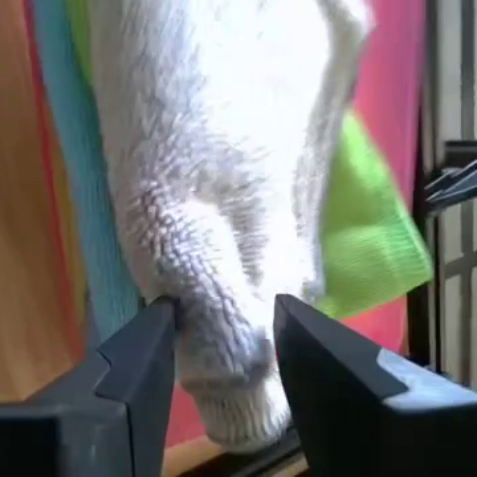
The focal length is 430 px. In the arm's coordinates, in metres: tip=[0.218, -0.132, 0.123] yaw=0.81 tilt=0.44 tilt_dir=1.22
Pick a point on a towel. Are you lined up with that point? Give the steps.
Towel: pixel (212, 351)
Where the gripper would land: (227, 313)
Gap right in the picture ≈ -0.006 m
Gap up in the picture ≈ -0.007 m
Picture right, in the arm's axes = (cos(yaw), sin(yaw)) = (cos(0.81), sin(0.81)) = (0.689, 0.724)
Picture up, in the arm's axes = (-sin(yaw), cos(yaw)) = (-0.724, 0.689)
Move = gap right × picture right + gap up × picture up = -0.006 × (0.689, 0.724) + (-0.007) × (-0.724, 0.689) = (0.001, -0.009) m
Target = tip + move = (0.218, -0.132) + (0.001, -0.009) = (0.219, -0.141) m
Length of the move = √(0.001² + (-0.009)²) = 0.009 m
Lined up (within 0.02 m)? 0.009 < 0.02, so yes
